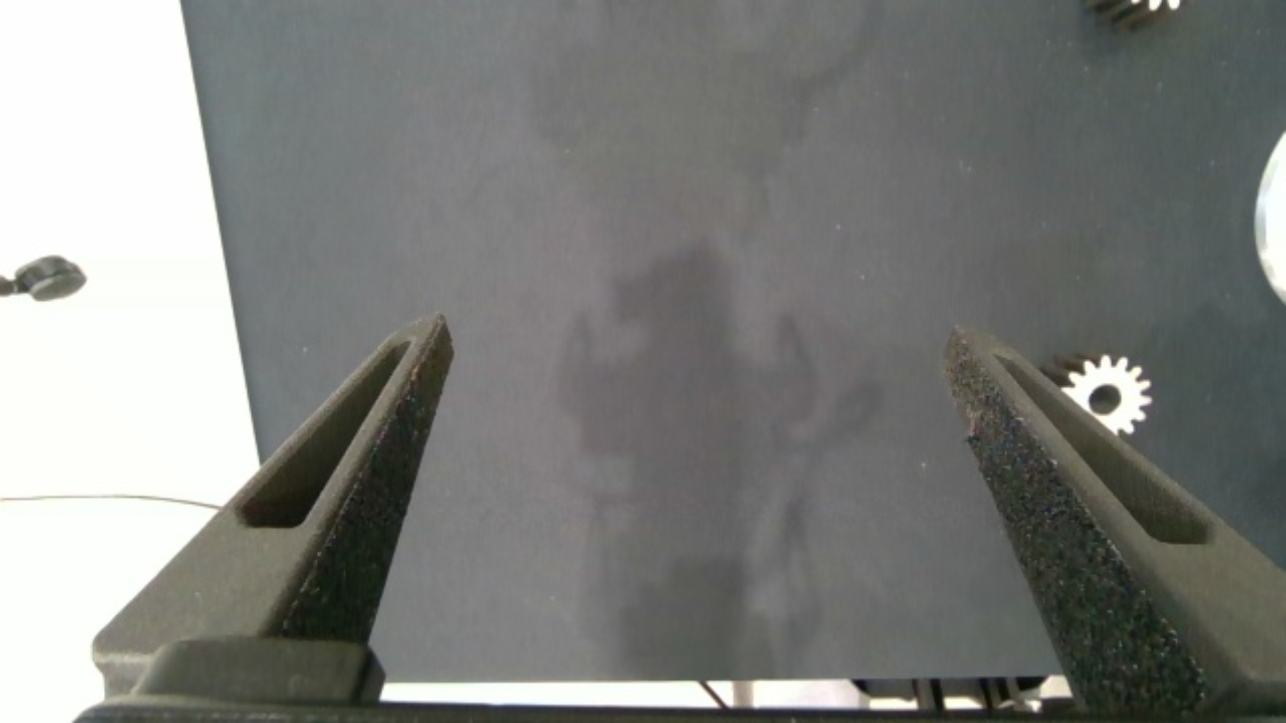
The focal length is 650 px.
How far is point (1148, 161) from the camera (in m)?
0.308
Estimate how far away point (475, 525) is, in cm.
36.0
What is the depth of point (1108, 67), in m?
0.303
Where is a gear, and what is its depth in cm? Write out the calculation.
Pixel: (1106, 384)
Edge pixels: (1073, 358), (1144, 414)
Span in pixels = √((1144 - 1073)² + (414 - 358)²) = 90 px
Physical span ≈ 4.1 cm
Distance from the camera = focal length × physical span / span in pixels = 650 × 4.1 / 90 = 29.6 cm
